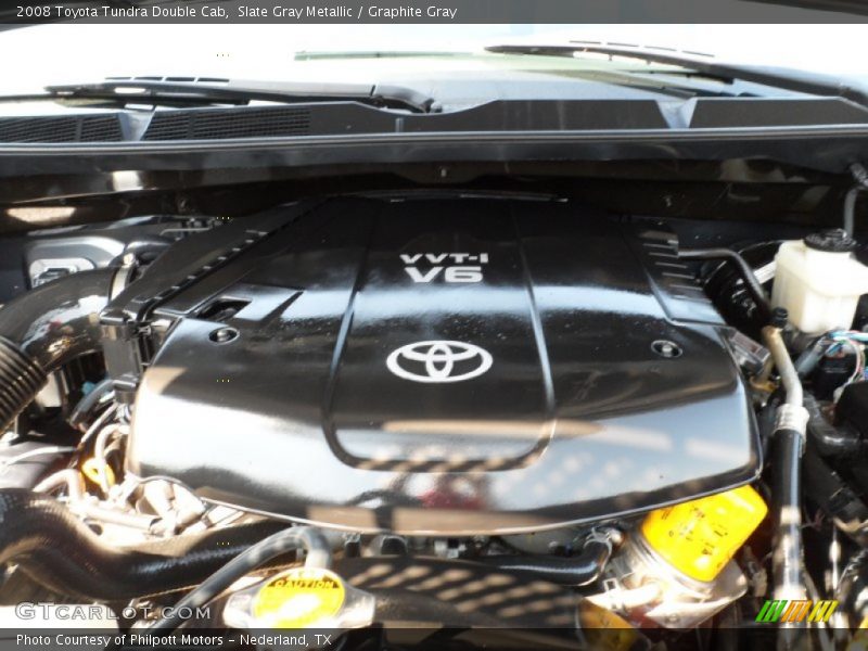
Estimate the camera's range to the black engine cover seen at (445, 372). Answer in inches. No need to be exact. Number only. 36
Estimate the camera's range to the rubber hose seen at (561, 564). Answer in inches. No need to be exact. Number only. 36
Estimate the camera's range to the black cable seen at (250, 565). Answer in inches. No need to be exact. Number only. 35
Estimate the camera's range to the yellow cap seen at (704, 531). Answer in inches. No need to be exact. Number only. 36
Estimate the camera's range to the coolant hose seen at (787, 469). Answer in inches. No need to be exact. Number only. 37
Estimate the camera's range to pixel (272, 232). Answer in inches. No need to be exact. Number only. 46
